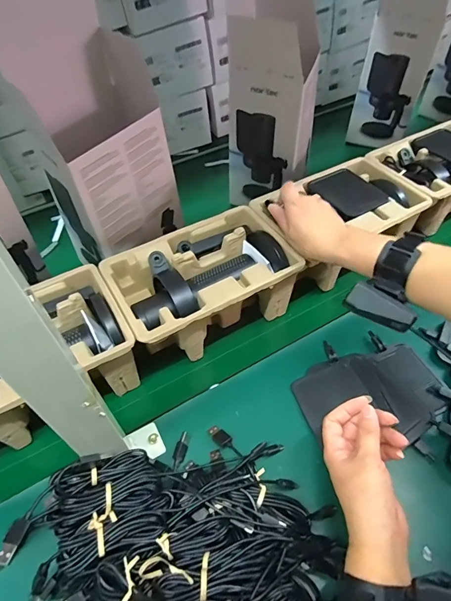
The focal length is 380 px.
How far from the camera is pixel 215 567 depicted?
30.8 centimetres

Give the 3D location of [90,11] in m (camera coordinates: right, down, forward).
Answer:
(-0.213, -0.457, 0.598)

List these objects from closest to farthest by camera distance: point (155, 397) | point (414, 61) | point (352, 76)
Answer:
point (155, 397) → point (414, 61) → point (352, 76)

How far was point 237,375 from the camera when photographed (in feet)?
1.584

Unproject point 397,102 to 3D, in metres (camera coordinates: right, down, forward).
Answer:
(0.338, -0.390, 0.746)

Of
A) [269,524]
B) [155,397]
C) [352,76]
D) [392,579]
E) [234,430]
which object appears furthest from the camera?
[352,76]

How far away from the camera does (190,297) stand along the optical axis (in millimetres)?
452

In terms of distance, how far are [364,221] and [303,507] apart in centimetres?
35.6

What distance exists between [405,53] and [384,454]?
697mm

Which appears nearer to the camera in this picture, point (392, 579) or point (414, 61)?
point (392, 579)

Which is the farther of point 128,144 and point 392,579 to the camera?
point 128,144

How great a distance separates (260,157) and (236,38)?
6.65 inches

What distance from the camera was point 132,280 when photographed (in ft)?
1.641

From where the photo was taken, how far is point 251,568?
11.80 inches

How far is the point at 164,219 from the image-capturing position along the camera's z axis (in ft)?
1.887

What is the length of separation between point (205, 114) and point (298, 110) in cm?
31.1

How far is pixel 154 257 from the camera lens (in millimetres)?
489

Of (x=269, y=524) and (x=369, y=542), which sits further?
(x=269, y=524)

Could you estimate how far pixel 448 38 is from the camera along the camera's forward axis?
82.0cm

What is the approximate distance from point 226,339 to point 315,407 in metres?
0.159

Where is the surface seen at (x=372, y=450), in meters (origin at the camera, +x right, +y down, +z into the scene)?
(0.129, 0.132, 0.332)

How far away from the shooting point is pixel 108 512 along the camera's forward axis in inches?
13.39

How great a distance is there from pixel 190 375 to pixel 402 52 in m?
0.687
